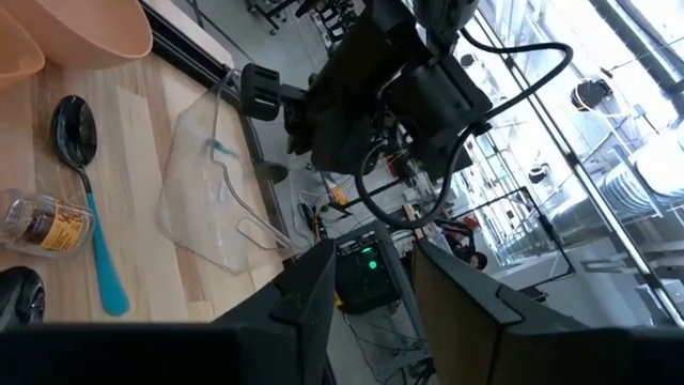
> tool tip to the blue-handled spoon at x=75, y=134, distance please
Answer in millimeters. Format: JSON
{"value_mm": 332}
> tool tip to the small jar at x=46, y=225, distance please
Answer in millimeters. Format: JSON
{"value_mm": 252}
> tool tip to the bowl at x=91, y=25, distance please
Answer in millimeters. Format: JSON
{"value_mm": 436}
